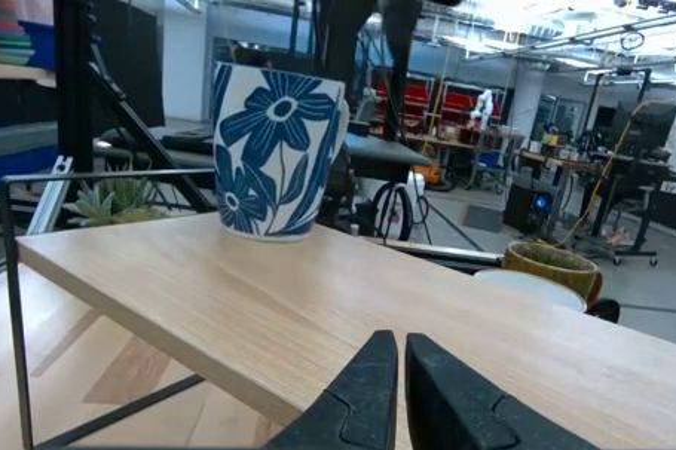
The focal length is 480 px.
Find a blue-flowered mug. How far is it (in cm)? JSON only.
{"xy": [280, 112], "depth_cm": 28.9}
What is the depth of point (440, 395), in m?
0.073
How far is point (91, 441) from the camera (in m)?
0.324
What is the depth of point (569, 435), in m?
0.061
